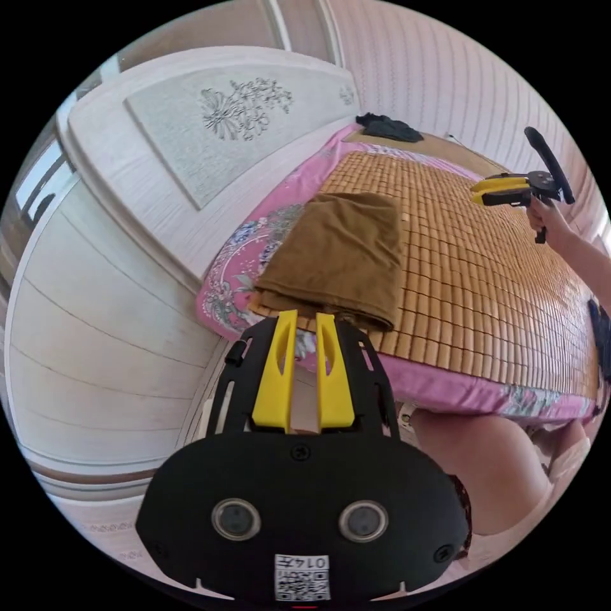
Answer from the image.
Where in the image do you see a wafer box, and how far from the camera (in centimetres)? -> not in view
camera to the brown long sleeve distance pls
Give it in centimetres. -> 36.7
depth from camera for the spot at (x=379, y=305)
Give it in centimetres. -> 31.0
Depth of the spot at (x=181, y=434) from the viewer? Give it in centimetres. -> 77.1
